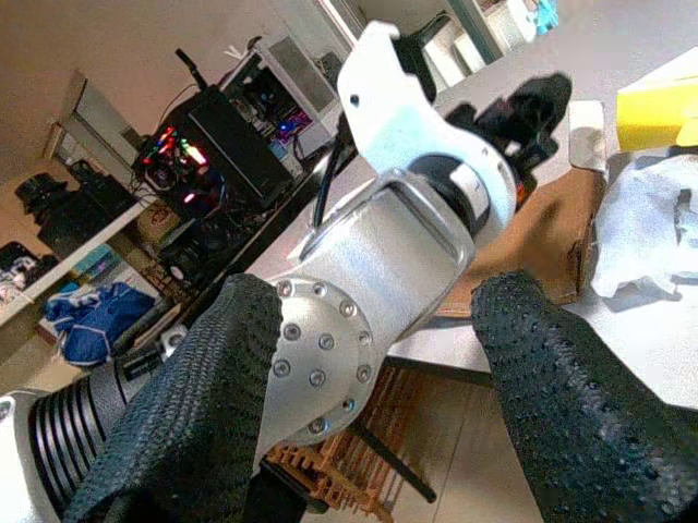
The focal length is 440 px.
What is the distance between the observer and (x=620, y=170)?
0.983 feet

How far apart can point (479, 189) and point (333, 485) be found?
3.365 feet

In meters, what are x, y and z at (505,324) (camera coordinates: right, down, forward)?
(0.032, 0.014, 0.089)

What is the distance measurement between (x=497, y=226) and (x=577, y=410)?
0.170 meters

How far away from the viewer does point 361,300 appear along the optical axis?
0.164 metres

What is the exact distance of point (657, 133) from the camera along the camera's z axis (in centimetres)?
22.5

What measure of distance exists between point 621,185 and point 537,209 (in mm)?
78

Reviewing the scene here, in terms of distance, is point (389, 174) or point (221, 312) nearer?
point (221, 312)

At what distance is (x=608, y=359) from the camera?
0.067m

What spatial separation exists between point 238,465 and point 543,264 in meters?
0.242

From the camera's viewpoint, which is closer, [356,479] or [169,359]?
[169,359]

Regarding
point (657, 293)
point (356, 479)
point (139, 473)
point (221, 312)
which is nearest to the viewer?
point (139, 473)

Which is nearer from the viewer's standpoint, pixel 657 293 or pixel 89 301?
pixel 657 293

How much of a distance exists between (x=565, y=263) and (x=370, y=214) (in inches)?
5.55

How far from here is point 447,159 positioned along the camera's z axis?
20.9 centimetres

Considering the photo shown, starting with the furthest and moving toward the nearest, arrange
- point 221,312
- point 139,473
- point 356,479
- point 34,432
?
point 356,479 → point 34,432 → point 221,312 → point 139,473

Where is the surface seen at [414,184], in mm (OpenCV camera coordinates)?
(28, -29, 183)

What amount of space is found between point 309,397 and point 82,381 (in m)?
0.080

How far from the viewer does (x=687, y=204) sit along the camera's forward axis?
0.207 meters

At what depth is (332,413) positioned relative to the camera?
15.5 cm

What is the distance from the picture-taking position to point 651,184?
0.733 feet

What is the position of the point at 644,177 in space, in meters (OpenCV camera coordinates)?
(0.157, -0.041, 0.230)

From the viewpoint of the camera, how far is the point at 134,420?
0.199 feet
